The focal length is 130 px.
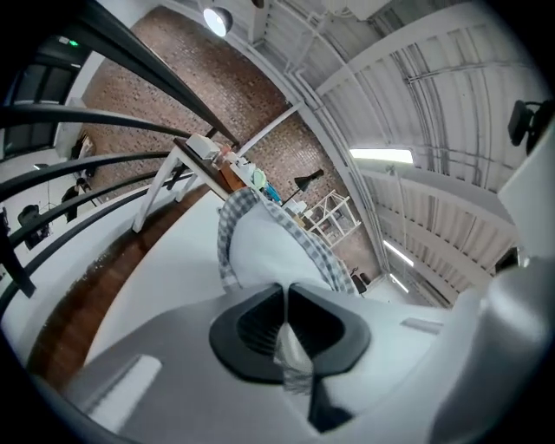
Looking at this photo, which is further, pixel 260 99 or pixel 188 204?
pixel 260 99

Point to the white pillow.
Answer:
(259, 252)

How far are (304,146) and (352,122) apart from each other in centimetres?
112.3

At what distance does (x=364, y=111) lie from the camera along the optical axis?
162.5 cm

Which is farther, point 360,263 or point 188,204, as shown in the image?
point 360,263

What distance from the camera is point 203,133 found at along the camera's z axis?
2169mm

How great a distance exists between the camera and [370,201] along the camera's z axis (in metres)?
2.99

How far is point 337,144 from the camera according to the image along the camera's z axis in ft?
8.22

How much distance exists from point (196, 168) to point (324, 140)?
2.99 meters

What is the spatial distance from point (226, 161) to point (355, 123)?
8.761 ft

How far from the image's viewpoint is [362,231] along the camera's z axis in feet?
13.55

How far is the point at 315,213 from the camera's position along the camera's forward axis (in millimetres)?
3392

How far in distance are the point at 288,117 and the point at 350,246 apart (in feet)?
14.28

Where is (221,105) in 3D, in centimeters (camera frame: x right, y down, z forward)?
(-120.2, -230.1, 201.1)

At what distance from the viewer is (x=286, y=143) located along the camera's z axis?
260.4cm

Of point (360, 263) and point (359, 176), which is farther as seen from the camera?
point (360, 263)

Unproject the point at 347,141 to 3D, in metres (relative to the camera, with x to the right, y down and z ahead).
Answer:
(1.582, -1.856, 2.677)

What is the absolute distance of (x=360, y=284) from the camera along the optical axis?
2710 mm
